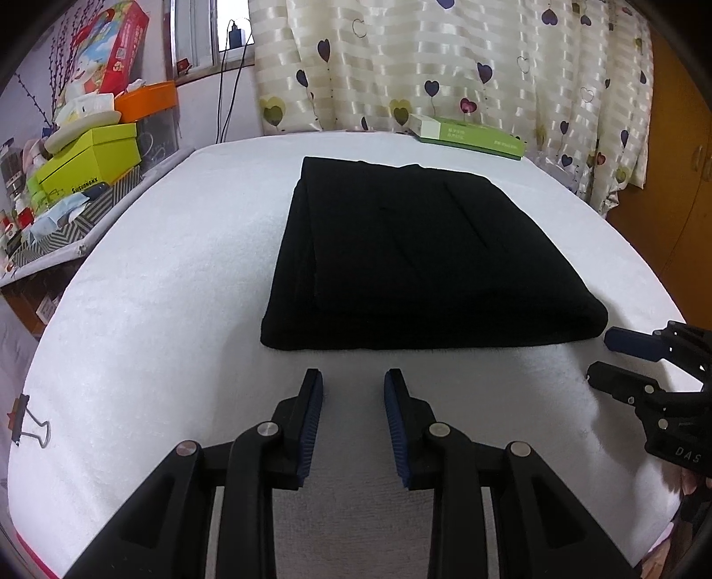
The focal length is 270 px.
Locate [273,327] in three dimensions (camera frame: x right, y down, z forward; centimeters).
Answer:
(-3.8, 1.0, 13.1)

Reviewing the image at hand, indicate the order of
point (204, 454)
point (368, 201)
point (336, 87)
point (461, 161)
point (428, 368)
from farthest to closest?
point (336, 87)
point (461, 161)
point (368, 201)
point (428, 368)
point (204, 454)

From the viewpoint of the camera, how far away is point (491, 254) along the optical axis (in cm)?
15.2

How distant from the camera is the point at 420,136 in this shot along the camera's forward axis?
0.441 metres

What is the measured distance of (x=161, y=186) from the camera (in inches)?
12.56

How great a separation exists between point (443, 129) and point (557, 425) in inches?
20.41

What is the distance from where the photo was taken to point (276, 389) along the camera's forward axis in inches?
4.84

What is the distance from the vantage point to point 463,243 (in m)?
0.158

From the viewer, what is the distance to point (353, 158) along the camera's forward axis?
35.0 centimetres

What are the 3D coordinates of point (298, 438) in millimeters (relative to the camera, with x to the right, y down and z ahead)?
(-16, 40, 74)

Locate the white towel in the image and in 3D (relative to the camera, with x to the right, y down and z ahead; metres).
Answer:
[155,334], at (-0.123, 0.018, 0.140)

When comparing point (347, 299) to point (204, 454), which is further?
point (347, 299)

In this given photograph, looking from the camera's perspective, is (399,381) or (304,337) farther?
(304,337)

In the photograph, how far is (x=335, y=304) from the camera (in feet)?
0.395

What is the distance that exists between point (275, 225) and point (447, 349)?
169 mm

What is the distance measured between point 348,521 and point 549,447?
102 mm

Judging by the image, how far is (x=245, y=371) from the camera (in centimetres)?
12.8

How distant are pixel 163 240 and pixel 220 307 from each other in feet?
0.419
